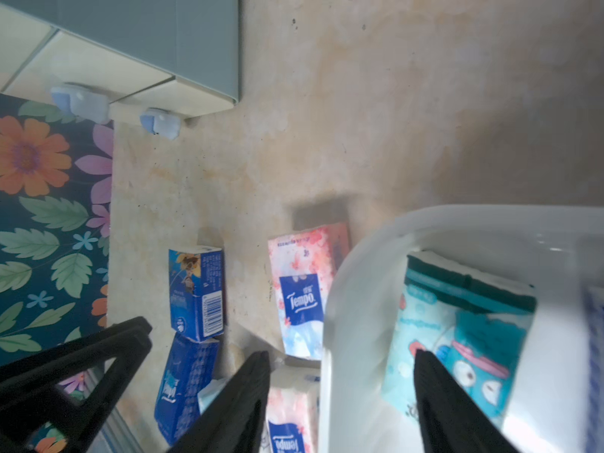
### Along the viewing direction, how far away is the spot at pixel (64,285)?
46.9 centimeters

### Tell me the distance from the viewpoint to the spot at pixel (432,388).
7.4 centimeters

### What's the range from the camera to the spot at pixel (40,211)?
43.2 centimeters

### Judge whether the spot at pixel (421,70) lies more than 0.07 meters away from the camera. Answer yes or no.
yes

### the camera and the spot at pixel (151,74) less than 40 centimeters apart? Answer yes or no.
yes

